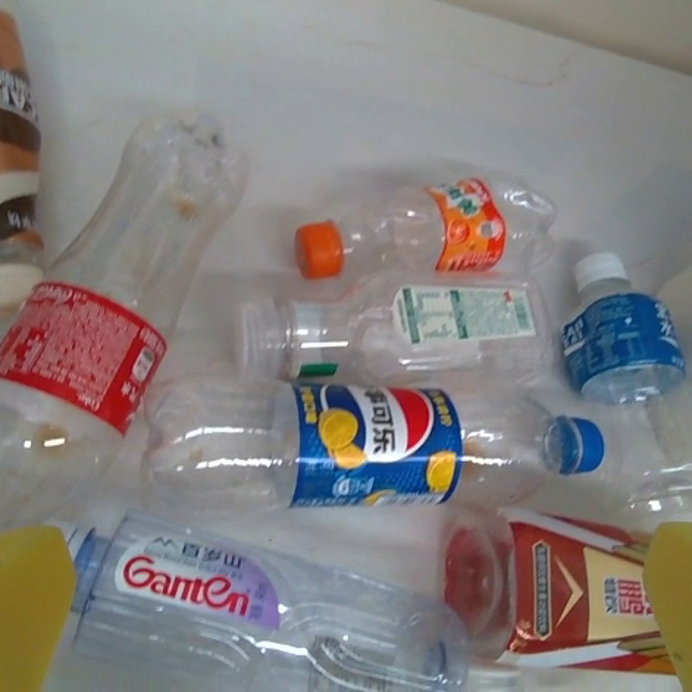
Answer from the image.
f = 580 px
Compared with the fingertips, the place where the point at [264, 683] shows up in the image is lower.
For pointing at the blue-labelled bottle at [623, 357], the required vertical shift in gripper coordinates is down.
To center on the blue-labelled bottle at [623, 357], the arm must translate right.
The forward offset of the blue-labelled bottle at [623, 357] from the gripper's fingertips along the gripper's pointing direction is 21 cm.
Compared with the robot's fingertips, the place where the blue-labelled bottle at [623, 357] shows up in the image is higher.
